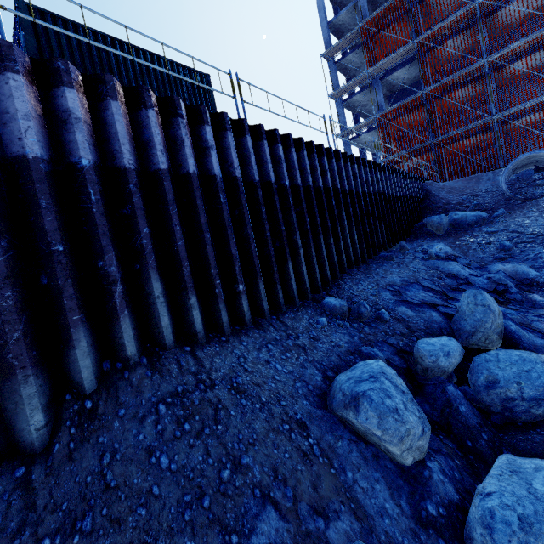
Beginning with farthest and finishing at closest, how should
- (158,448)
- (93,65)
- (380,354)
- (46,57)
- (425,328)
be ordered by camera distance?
(93,65) > (46,57) > (425,328) > (380,354) > (158,448)

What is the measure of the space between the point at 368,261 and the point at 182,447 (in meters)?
7.72

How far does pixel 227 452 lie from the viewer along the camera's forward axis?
3049 millimetres

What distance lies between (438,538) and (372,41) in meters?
31.8

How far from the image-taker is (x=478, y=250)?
32.3 ft

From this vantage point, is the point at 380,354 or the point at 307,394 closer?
the point at 307,394

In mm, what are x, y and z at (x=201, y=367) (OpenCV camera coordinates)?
(-980, 1337, 3803)

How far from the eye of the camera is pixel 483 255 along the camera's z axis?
954 centimetres

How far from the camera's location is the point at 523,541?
2.42 metres

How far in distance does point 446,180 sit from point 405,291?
782 inches

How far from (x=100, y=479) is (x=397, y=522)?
3108mm

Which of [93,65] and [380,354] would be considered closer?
[380,354]

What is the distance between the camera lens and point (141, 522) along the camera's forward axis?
8.16 feet

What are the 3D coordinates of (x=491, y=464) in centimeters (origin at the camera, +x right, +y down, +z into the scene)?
(299, 262, 370)

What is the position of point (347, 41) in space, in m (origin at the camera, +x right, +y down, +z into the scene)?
(7.17, -22.01, 25.94)

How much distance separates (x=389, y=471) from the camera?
3330 millimetres

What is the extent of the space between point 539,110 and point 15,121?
1153 inches

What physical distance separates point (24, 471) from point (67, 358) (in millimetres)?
1047

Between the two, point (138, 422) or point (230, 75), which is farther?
point (230, 75)

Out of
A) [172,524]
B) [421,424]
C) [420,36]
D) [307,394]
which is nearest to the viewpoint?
[172,524]

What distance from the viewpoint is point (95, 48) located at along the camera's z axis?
333 inches

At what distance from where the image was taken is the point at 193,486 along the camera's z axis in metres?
2.75

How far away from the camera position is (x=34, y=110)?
3.06 metres
